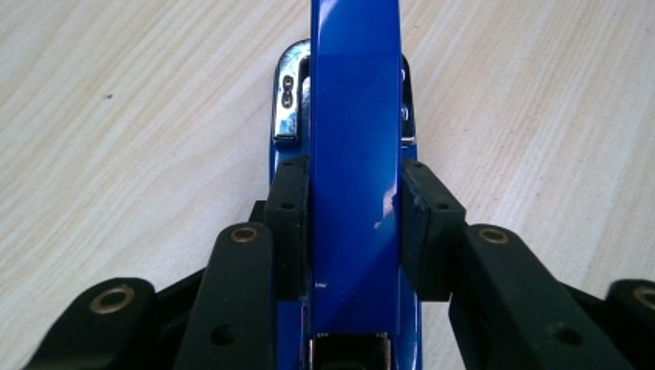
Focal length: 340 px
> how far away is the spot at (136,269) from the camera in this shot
12 cm.
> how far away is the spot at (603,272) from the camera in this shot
12 cm.
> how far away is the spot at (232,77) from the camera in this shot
15 cm.
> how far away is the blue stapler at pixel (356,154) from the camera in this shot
9 cm.
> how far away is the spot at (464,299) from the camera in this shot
7 cm.
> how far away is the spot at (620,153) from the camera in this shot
14 cm.
